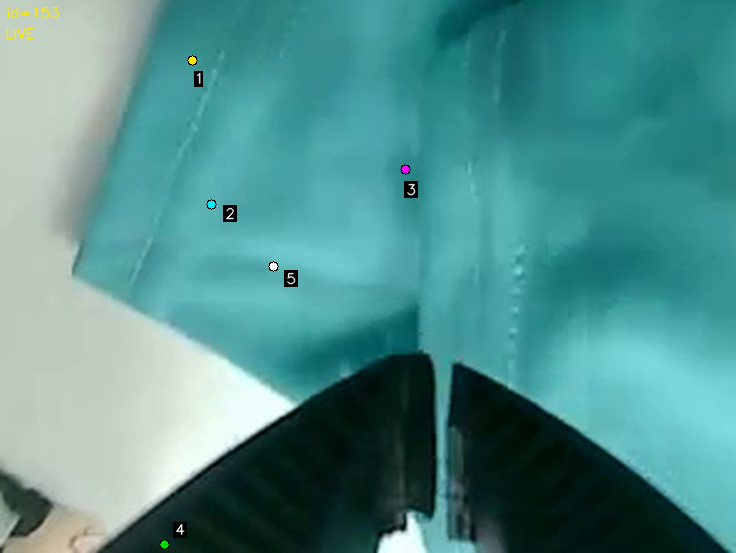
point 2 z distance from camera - 17.0 cm
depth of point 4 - 10.3 cm
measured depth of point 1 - 15.6 cm
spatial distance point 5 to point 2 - 1.3 cm
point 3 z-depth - 15.5 cm
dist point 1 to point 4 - 7.5 cm
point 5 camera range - 17.2 cm
